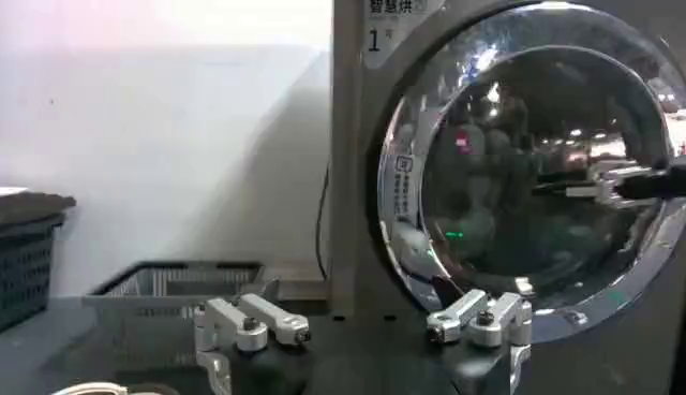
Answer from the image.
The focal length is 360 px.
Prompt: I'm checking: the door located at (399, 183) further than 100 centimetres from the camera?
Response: no

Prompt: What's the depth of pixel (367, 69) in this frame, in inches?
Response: Roughly 22.3 inches.

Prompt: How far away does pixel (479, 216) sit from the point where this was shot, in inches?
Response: 24.8 inches, roughly.

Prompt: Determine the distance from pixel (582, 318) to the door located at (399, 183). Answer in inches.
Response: About 15.9 inches apart.

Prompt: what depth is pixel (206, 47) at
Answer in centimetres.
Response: Around 126.7 centimetres.

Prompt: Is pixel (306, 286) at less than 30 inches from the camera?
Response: no

